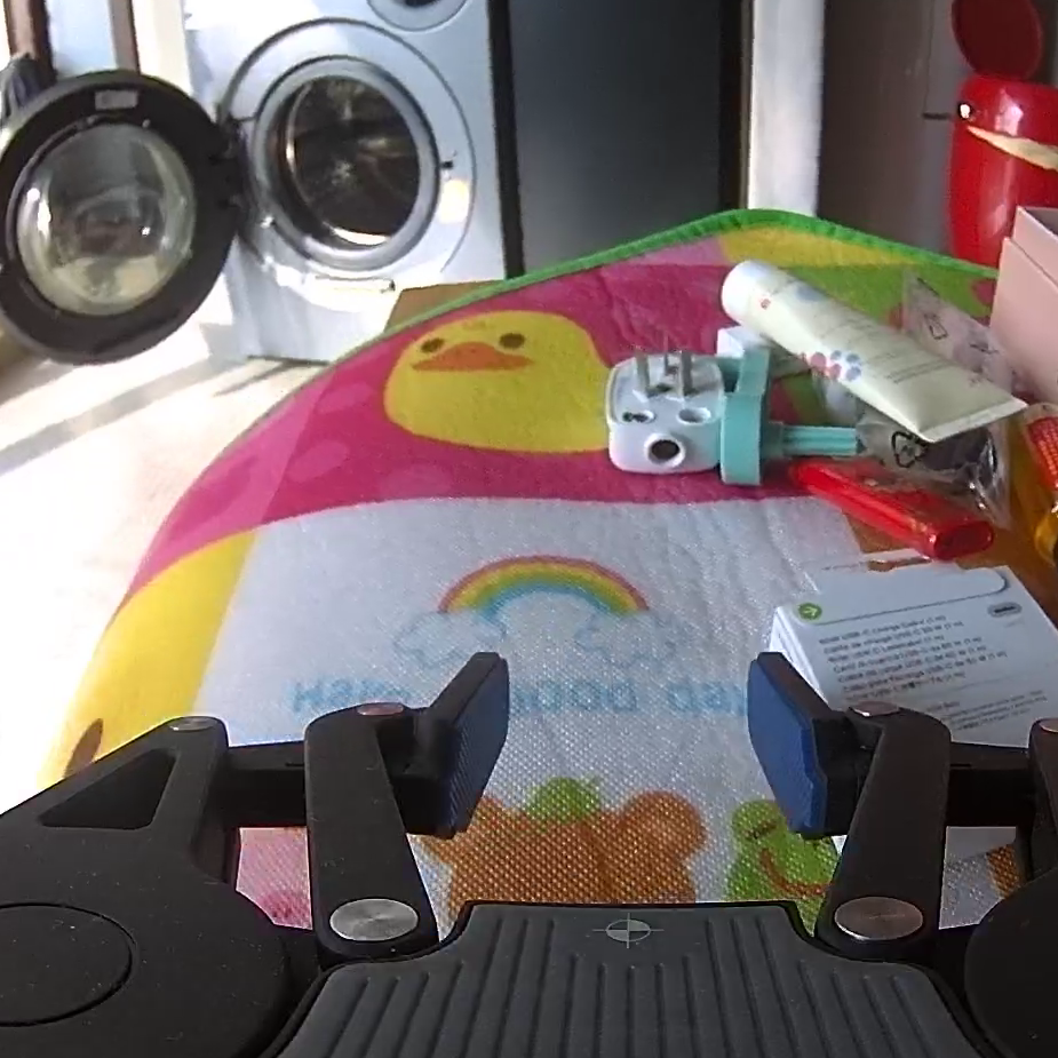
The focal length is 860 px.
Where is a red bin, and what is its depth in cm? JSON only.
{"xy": [1031, 157], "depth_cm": 105.7}
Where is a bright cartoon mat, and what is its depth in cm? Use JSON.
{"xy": [509, 579], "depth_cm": 23.9}
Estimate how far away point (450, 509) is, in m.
0.27
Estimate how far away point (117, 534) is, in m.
1.14
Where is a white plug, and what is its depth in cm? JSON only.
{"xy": [666, 423], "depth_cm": 27.8}
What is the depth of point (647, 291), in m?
0.42
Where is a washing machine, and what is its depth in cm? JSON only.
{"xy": [347, 145], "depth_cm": 140.8}
